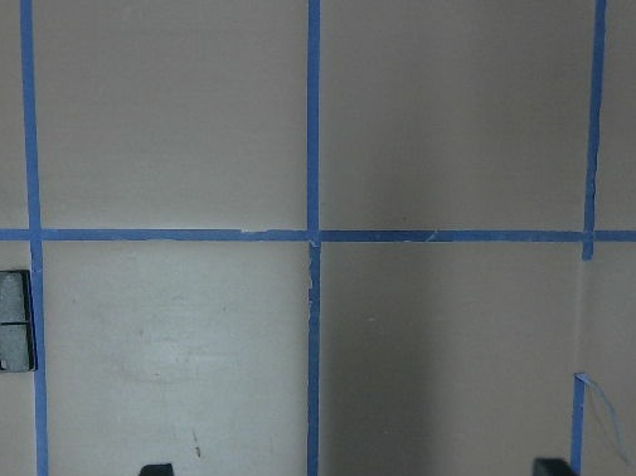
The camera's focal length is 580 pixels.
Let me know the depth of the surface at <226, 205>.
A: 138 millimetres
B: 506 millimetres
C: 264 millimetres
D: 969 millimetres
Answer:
B: 506 millimetres
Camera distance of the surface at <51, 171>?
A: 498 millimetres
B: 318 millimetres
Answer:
A: 498 millimetres
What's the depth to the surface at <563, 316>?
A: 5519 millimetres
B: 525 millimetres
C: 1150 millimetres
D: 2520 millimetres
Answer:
B: 525 millimetres
